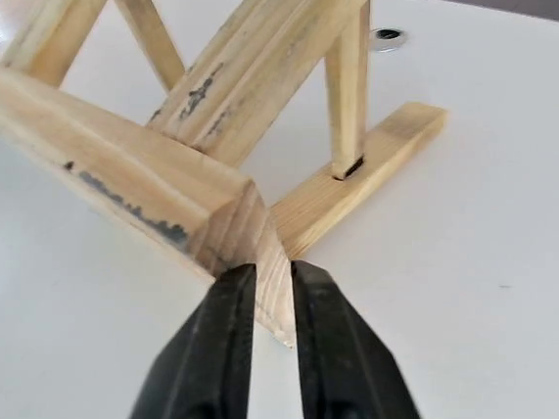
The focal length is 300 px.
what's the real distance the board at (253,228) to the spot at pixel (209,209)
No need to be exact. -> Approximately 0.02 metres.
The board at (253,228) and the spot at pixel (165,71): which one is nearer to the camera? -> The board at (253,228).
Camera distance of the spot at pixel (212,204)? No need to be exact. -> Approximately 0.08 metres.
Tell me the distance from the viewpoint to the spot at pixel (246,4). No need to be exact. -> Approximately 0.12 metres.
